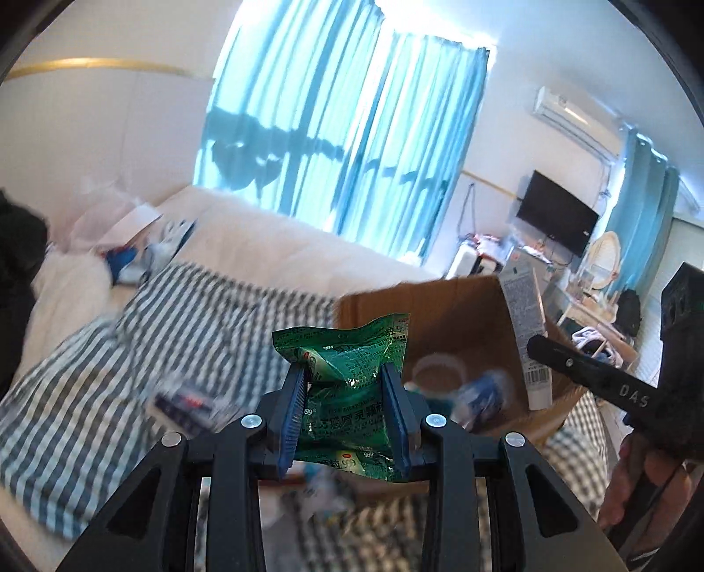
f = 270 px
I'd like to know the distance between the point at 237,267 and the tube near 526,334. About 20.3 in apart.
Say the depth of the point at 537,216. 64.2 in or so.
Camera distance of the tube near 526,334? 7.0 in from the camera.
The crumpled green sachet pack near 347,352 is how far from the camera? About 4.5 in from the camera.
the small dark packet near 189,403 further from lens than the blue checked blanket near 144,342 no
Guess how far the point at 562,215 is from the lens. Roughly 60.1 in from the viewpoint.
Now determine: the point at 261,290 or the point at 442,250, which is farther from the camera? The point at 442,250 is the farther one.
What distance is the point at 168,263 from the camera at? It's about 19.3 in away.
